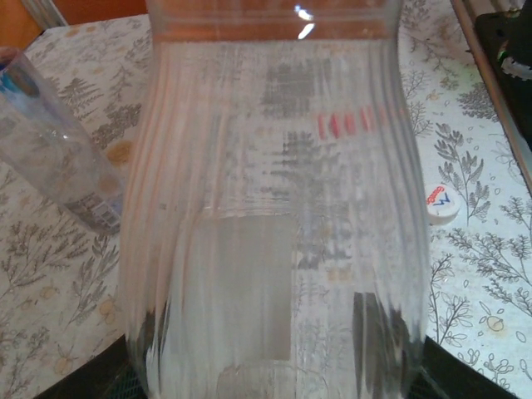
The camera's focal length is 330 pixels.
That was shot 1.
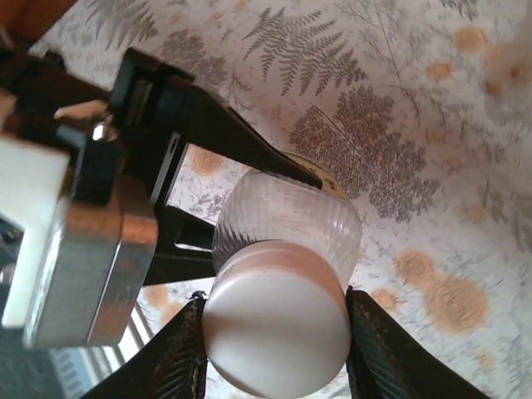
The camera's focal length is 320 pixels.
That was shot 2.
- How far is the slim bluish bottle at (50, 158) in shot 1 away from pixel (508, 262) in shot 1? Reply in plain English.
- Measured point to point, the slim bluish bottle at (50, 158) in shot 1 and pixel (508, 262) in shot 1 are 0.324 meters apart.
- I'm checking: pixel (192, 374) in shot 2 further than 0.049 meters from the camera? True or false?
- true
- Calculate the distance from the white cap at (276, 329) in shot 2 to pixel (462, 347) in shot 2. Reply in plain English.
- The actual distance between the white cap at (276, 329) in shot 2 and pixel (462, 347) in shot 2 is close to 0.245 meters.
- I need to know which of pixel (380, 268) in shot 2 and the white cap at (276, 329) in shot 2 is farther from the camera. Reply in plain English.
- As for pixel (380, 268) in shot 2 and the white cap at (276, 329) in shot 2, the farther away is pixel (380, 268) in shot 2.
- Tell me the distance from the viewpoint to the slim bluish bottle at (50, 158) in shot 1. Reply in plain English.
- Looking through the camera, the slim bluish bottle at (50, 158) in shot 1 is about 0.223 meters away.
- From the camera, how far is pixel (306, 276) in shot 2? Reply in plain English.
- The distance from the camera to pixel (306, 276) in shot 2 is 0.083 meters.
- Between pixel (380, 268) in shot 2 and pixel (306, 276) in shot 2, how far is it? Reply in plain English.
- Measured point to point, pixel (306, 276) in shot 2 and pixel (380, 268) in shot 2 are 0.227 meters apart.
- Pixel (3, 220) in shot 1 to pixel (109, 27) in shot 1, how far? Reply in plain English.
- The distance separating pixel (3, 220) in shot 1 and pixel (109, 27) in shot 1 is roughly 0.417 meters.
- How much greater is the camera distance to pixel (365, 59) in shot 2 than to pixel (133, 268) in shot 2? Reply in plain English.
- Depth-wise, pixel (365, 59) in shot 2 exceeds pixel (133, 268) in shot 2 by 0.250 meters.
